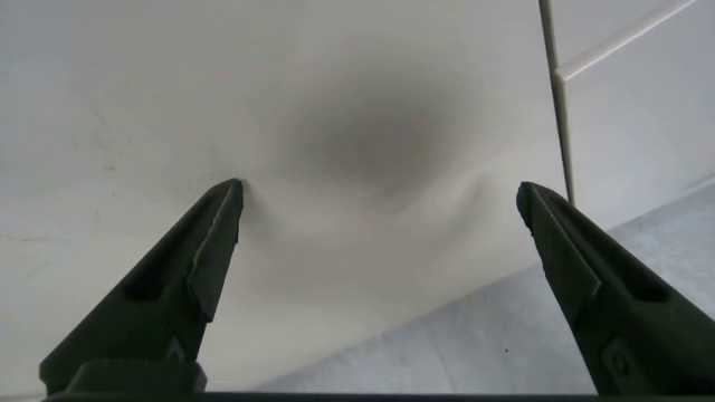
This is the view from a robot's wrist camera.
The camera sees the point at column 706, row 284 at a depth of 47.1 cm.
